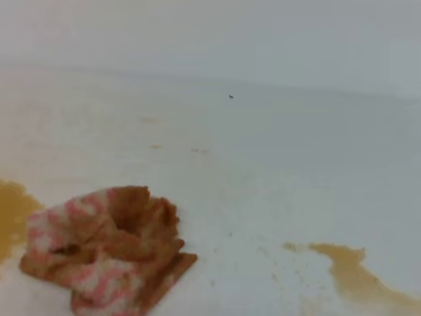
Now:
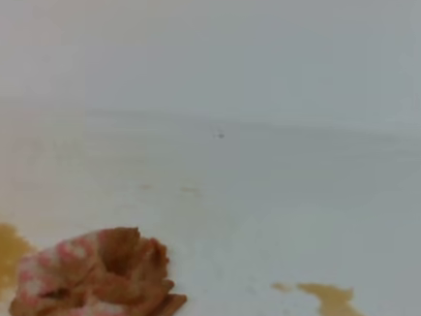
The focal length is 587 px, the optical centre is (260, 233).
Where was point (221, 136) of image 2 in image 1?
[230, 96]
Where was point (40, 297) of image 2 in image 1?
[50, 253]
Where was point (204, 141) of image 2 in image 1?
[213, 101]
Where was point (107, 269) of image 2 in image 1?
[117, 227]
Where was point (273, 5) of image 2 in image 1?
out of view
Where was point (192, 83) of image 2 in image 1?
[201, 41]
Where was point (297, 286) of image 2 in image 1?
[309, 246]
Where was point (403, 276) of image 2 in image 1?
[415, 237]
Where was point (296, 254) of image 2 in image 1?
[307, 215]
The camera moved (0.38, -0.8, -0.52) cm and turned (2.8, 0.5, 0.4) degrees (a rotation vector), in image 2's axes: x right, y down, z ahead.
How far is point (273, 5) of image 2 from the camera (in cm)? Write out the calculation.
Match in image 1: out of view, so can't triangulate
Estimated depth: about 50.2 cm
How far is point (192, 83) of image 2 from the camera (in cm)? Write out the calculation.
Match in image 1: (201, 41)
Lens distortion: small
Corrected for the turn = (201, 41) rotated by (-2.8, -0.5, -0.4) degrees = (195, 73)
Parallax in y = 73 - 83 = -10 px
Pixels from centre = 73 - 233 = -160 px
Depth = (focal length * move down - pixels from centre * move ahead) / parallax = (587 * (-0.8) - (-160) * (-0.52)) / (-10) = (-469.6 - 83.2) / (-10) = -552.8 / (-10) = 55.3 cm
